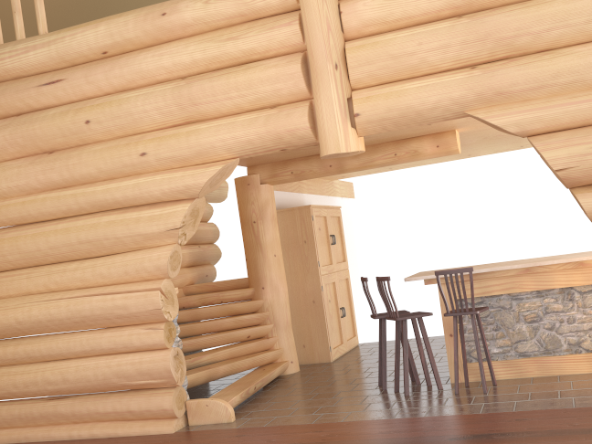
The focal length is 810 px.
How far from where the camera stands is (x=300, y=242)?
1235cm

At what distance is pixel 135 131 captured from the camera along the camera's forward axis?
8.65 m

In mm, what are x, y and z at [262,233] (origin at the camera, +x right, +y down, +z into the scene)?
(-480, 166, 11622)

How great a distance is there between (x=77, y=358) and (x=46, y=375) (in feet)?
1.32

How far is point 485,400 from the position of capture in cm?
804

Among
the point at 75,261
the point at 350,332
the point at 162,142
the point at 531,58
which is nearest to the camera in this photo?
the point at 531,58

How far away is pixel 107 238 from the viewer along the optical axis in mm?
8714

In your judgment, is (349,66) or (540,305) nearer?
(349,66)

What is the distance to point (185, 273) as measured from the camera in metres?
11.9

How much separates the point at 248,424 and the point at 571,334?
3655mm

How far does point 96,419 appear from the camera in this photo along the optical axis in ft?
28.7

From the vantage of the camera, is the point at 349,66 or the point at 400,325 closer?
the point at 349,66

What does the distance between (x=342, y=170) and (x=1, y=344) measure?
507 centimetres

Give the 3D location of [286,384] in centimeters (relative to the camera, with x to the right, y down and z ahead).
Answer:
(-13, 216, 1067)

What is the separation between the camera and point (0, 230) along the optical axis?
9.26 m

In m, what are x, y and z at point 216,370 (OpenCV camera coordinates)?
(-0.98, 1.82, 9.79)

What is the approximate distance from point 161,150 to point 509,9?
3631 mm

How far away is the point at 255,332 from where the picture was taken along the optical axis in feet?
37.2

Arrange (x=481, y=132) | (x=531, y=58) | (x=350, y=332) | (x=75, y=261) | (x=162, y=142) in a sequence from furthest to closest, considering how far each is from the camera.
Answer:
1. (x=350, y=332)
2. (x=481, y=132)
3. (x=75, y=261)
4. (x=162, y=142)
5. (x=531, y=58)

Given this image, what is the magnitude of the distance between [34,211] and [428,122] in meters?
4.41

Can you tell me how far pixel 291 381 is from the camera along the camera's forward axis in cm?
1084

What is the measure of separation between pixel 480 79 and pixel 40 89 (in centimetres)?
471

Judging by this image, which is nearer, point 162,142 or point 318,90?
point 318,90
